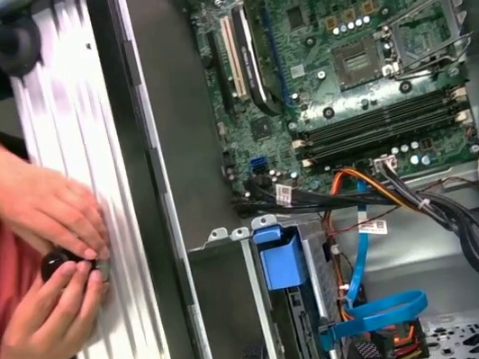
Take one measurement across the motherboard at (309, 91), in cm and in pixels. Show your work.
True span ≈ 25.3 cm
Edge pixels: (211, 99), (465, 79)
Span in the image = sqrt((465 - 211)^2 + (99 - 79)^2) = 255 px
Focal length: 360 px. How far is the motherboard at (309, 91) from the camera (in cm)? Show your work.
Distance = focal length * true span / span in the image = 360 * 25.3 / 255 = 35.7 cm
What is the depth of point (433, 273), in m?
0.351
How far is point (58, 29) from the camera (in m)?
0.473
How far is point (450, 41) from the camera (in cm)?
30.3
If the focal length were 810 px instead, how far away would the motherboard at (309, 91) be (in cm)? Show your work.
Distance = focal length * true span / span in the image = 810 * 25.3 / 255 = 80.4 cm
